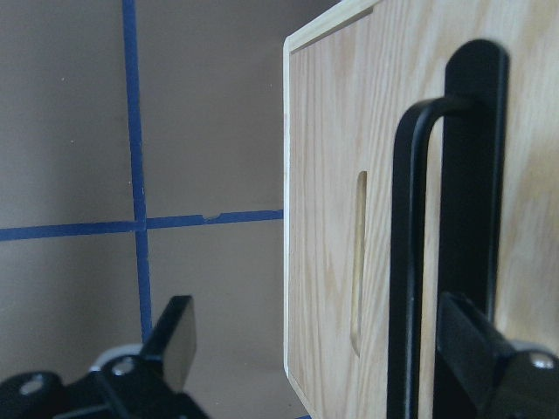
Q1. Can you measure the spot at pixel (529, 118) to the point at (405, 263) (cm)?
A1. 6.8 centimeters.

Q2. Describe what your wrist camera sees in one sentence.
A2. A light wooden panel with a black handle and a narrow slot stands over a grey floor marked with crossing blue lines, with dark gripper fingers at the lower edges of the view.

Q3. closer to camera: the spot at pixel (82, 234) or the spot at pixel (496, 283)?
A3. The spot at pixel (496, 283).

Q4. The point at (405, 263) — depth (cm)?
A4. 15.1 centimeters.

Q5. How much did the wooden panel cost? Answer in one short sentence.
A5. I can't tell its price from the photo.

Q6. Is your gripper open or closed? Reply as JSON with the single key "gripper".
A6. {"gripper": "open"}

